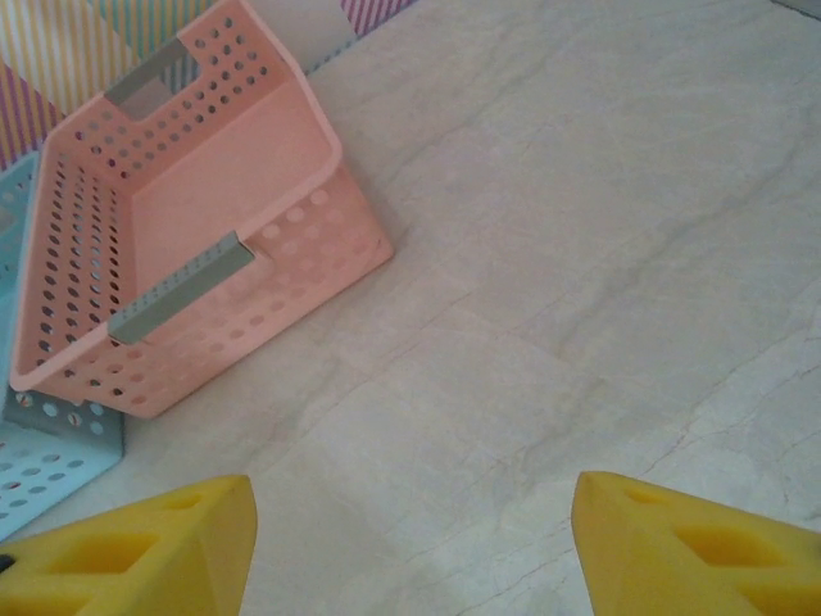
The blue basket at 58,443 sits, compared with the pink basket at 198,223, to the left in the photo.
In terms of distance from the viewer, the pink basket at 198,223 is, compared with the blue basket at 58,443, farther.
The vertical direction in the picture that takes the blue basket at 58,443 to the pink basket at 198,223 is up.
